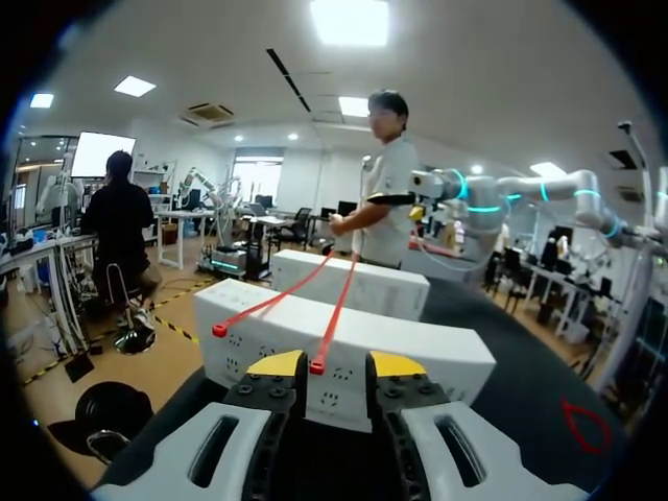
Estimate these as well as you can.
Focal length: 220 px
Of the spot at pixel (x=280, y=159) and the spot at pixel (x=401, y=291), the lower depth value goes to the spot at pixel (x=401, y=291).
As the crow flies, the spot at pixel (x=195, y=252) to the spot at pixel (x=246, y=352) is 13 ft.
The estimated depth of the spot at pixel (x=195, y=252) from the camera is 11 ft.
For the spot at pixel (x=246, y=352) versus the spot at pixel (x=176, y=224), closer to the camera is the spot at pixel (x=246, y=352).
Relative to the camera, the spot at pixel (x=179, y=257) sits at a depth of 8 ft.
The real-world distance between the spot at pixel (x=401, y=291) and the spot at pixel (x=179, y=257) is approximately 10 ft.
In this image, the depth of the spot at pixel (x=191, y=156) is roughly 13 ft.
